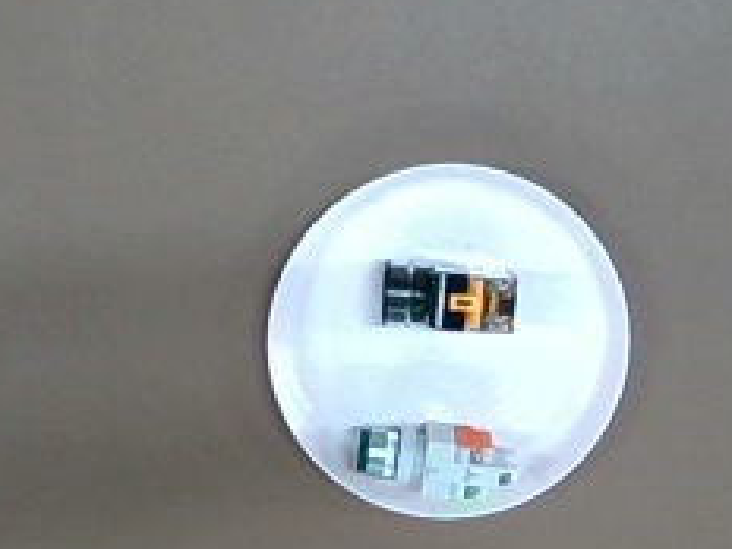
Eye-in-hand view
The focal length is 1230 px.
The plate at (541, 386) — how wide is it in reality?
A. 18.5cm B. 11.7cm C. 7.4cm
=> A
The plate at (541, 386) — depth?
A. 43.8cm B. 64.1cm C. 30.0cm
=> B
